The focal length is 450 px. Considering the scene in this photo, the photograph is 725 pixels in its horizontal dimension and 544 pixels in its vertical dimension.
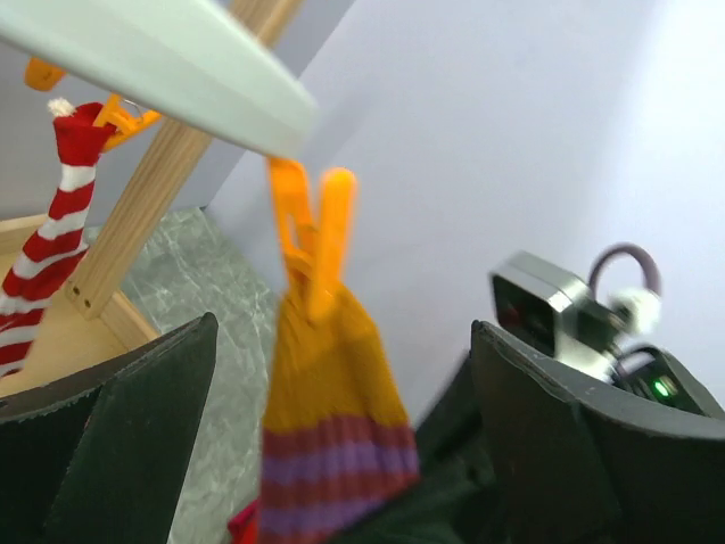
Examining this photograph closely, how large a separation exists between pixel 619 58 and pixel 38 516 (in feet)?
2.450

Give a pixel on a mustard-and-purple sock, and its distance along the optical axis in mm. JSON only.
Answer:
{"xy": [334, 398], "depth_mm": 177}

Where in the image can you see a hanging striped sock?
(55,227)

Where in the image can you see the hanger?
(169,56)

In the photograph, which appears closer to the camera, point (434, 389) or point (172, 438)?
point (172, 438)

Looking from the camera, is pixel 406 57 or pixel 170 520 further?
pixel 406 57

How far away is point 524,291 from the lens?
210 millimetres

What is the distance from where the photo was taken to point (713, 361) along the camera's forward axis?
2.163 ft

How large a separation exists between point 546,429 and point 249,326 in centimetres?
72.3

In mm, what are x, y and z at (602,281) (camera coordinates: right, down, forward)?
(371, 15, 685)

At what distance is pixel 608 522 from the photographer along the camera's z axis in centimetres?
6.8

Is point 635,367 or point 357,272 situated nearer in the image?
point 635,367

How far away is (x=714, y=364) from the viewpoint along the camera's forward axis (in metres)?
0.659

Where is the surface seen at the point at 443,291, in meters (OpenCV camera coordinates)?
(0.140, 0.035, 0.777)

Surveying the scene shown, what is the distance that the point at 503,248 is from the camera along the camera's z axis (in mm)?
723

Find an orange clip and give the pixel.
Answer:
(311, 227)

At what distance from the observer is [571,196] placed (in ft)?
2.192

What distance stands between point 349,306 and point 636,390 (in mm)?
177

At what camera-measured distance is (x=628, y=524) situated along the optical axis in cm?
6.5

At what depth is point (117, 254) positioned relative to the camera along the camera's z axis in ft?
1.678

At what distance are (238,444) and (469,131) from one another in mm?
575
